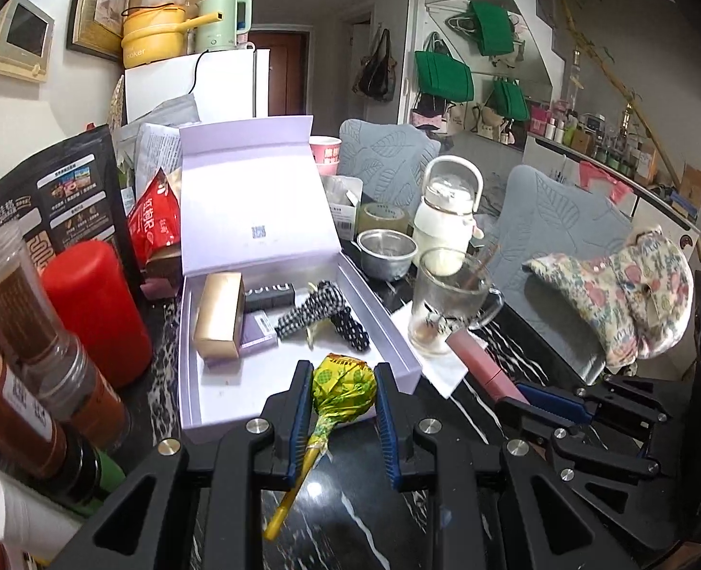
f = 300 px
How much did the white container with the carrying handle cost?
I can't tell its price from the photo.

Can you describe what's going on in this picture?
Black gripper jaws hold a lollipop in a yellow-green wrapper in front of an open lavender box of small items, on a cluttered dark marbled table in a home.

Checking: how far is pixel (326,270) from my camera right now? Reply in plain English.
Somewhere near 42.7 centimeters.

Please report the distance between the lens and the lollipop @ (342,387). Reply in plain English.
Depth: 10.3 centimeters.

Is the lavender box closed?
No, its lid is standing open.

